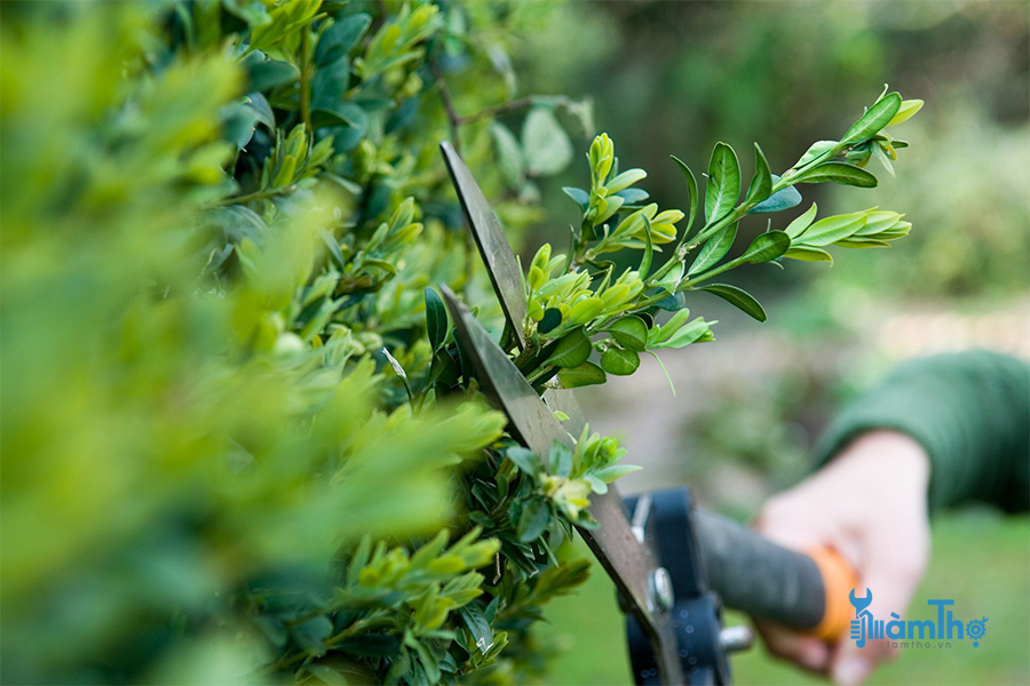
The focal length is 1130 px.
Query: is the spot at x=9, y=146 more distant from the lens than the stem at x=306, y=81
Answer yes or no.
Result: no
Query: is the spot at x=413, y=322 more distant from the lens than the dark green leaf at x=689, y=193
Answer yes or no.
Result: yes
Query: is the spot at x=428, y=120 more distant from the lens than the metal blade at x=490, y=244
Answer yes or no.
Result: yes
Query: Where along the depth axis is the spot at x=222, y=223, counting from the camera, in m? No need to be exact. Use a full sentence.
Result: The distance from the camera to the spot at x=222, y=223 is 0.38 m.
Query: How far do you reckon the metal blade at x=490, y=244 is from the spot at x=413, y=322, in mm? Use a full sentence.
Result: In the real scene, the metal blade at x=490, y=244 and the spot at x=413, y=322 are separated by 96 mm, point to point.
